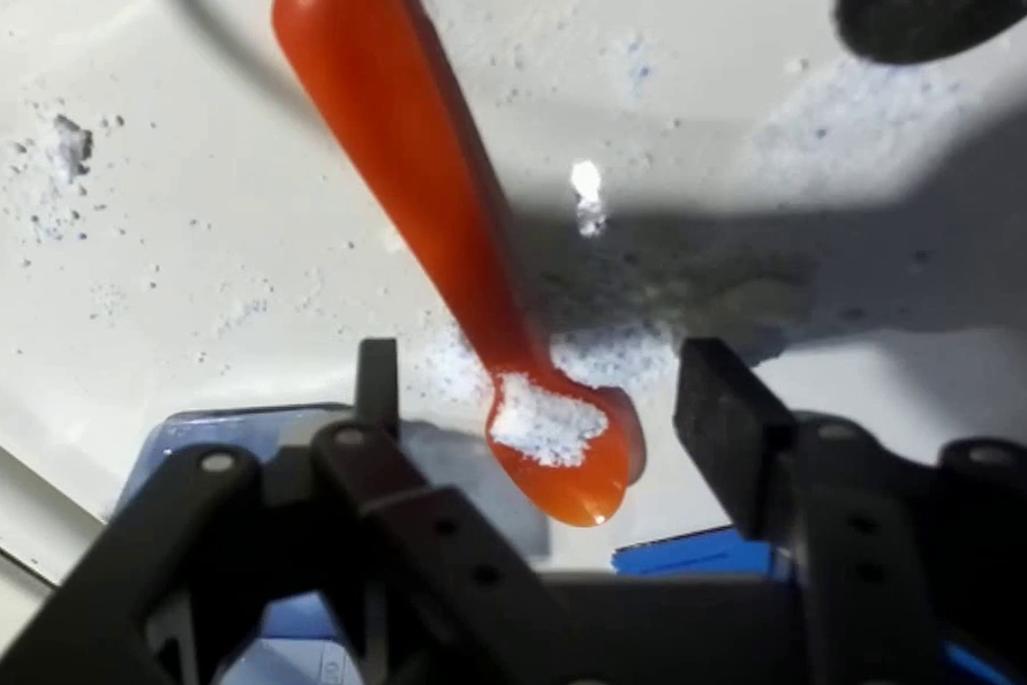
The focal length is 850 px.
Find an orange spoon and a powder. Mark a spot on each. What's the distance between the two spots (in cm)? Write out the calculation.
Orange spoon: pixel (355, 34), depth ≈ 14.4 cm
Powder: pixel (550, 423), depth ≈ 21.4 cm
Gap in the image plane ≈ 9.0 cm
Depth gap = 21.4 − 14.4 = 7.0 cm
Distance = √(gap in the image plane² + depth gap²) = √(9.0² + 7.0²) = 11.4 cm
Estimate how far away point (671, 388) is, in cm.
20.7
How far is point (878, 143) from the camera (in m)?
0.154
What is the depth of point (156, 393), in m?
0.229
